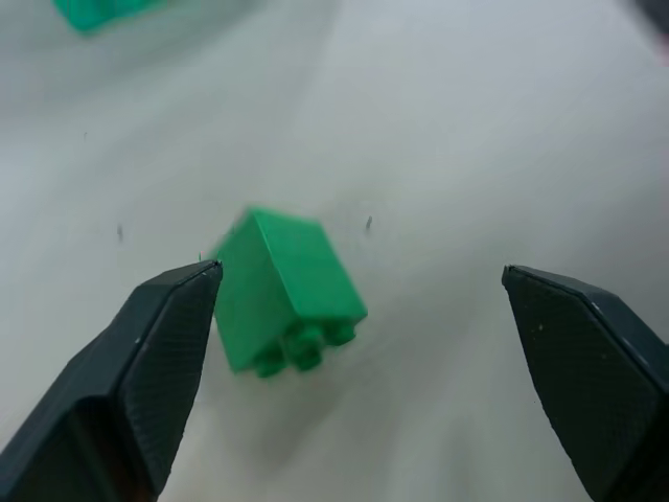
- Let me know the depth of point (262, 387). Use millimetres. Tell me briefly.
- Seen from the camera, point (262, 387) lies at a depth of 132 mm.
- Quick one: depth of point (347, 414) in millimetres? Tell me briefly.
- The camera sees point (347, 414) at a depth of 128 mm.
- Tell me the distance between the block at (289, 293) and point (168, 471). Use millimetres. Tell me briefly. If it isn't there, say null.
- A string stretched from the block at (289, 293) to point (168, 471) would measure 61 mm.
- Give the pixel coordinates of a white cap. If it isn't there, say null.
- null
